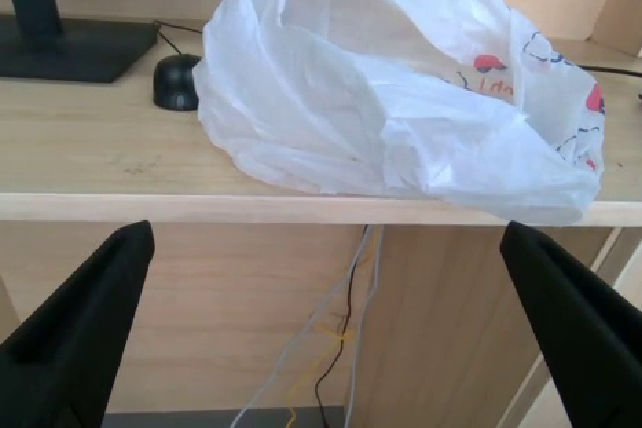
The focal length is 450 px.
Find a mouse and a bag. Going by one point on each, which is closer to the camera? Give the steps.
Mouse: at (175, 81), depth: about 36.2 cm
Bag: at (410, 92), depth: about 17.1 cm
Comparison: 17.1 < 36.2
Answer: bag
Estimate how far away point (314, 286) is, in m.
0.925
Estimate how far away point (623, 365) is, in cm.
8.0
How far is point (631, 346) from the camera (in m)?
0.088
